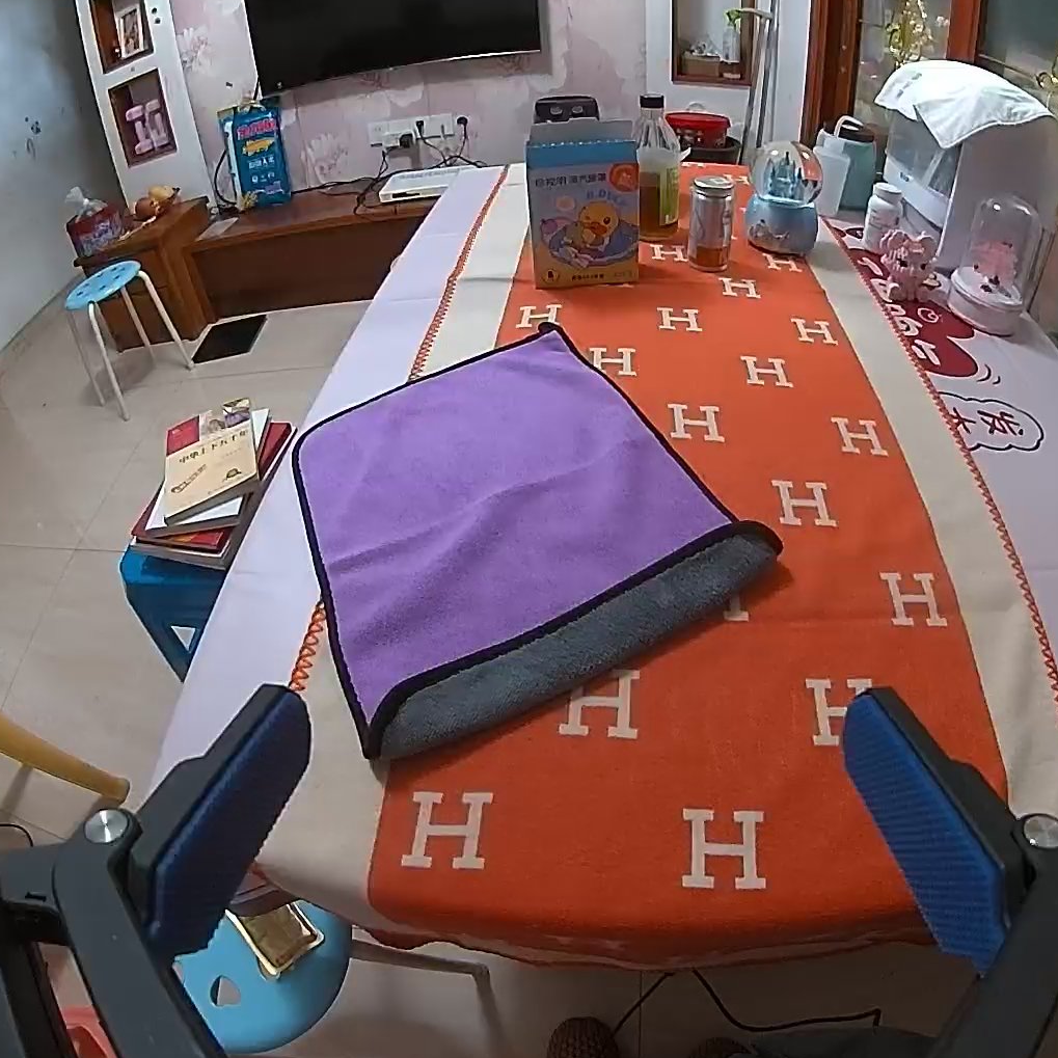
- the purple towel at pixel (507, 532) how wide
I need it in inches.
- Somewhere near 11.4 inches.
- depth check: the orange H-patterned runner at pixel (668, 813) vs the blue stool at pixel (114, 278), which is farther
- The blue stool is the farther one.
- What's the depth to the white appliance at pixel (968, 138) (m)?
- About 0.586 meters from the camera.
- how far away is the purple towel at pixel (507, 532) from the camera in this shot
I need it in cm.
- It's roughly 45.7 centimeters from the lens.
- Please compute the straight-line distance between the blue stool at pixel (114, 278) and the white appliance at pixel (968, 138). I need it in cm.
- 234.5 centimeters or so.
